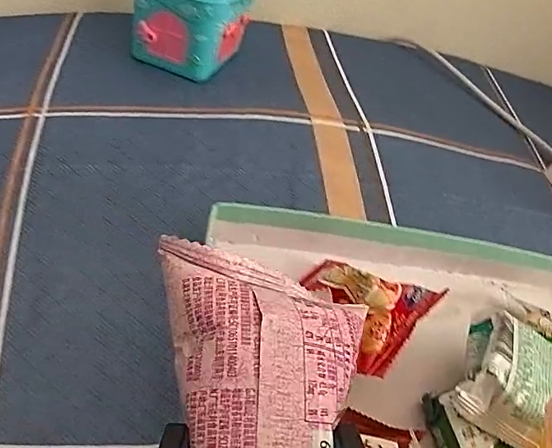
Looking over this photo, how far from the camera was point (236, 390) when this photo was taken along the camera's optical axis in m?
0.104

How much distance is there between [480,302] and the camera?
0.313m

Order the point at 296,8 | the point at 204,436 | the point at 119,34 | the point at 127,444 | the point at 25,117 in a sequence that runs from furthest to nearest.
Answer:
the point at 296,8, the point at 119,34, the point at 25,117, the point at 127,444, the point at 204,436

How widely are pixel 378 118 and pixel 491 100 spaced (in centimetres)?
17.8

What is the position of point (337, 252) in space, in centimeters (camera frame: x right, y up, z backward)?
(3.7, -1.7, -30.2)

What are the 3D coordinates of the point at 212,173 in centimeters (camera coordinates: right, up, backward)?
(-4.0, 3.3, -32.2)

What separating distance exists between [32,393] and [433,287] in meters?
0.243

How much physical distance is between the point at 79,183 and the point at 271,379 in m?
0.229

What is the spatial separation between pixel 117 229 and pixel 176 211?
37 mm

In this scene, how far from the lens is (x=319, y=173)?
0.346 metres

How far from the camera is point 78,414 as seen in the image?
0.212 meters

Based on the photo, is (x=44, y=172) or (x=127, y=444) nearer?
(x=127, y=444)

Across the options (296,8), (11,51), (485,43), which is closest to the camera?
(11,51)

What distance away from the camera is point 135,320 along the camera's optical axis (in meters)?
0.248

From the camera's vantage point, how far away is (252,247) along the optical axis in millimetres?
292

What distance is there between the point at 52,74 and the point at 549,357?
1.280ft

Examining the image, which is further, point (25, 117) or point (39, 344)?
point (25, 117)

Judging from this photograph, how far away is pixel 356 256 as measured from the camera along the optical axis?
0.306m

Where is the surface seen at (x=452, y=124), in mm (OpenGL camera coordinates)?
(159, 94, -436)

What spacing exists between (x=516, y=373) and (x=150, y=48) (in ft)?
1.109

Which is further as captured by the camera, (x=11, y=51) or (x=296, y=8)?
(x=296, y=8)

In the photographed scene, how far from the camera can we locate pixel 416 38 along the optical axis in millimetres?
514

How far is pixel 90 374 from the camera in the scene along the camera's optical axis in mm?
225
